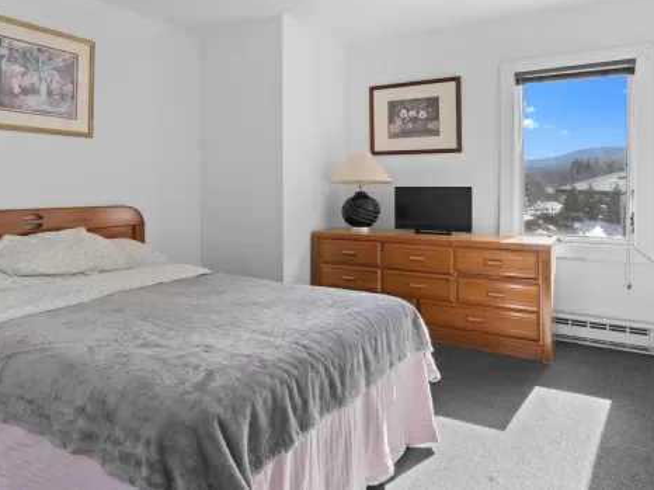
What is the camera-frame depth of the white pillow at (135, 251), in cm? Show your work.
Edge pixels: (109, 239), (169, 261)
Actual size across the view: about 42.1 cm
Apparent size = sqrt((169 - 109)^2 + (261 - 239)^2) = 64 px
Focal length: about 530 px
Depth = focal length * actual size / apparent size = 530 * 42.1 / 64 = 348.6 cm
